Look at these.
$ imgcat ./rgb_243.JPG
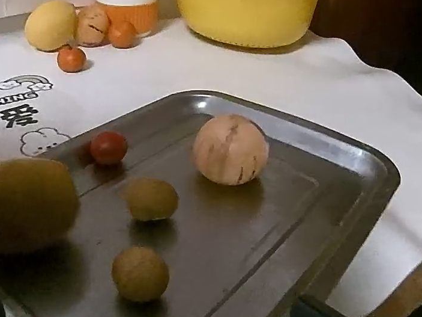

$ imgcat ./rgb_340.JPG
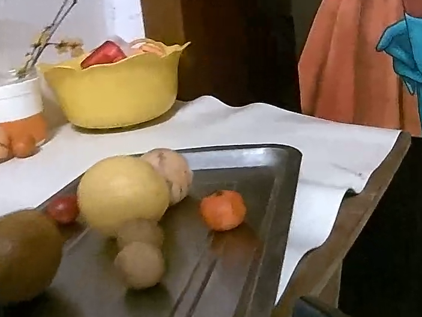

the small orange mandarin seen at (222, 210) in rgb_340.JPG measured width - 29 millimetres
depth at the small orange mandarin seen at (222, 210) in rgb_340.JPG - 280 millimetres
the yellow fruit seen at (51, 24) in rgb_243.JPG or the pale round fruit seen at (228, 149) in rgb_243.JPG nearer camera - The pale round fruit
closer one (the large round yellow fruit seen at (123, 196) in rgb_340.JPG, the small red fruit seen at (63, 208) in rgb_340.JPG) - The large round yellow fruit
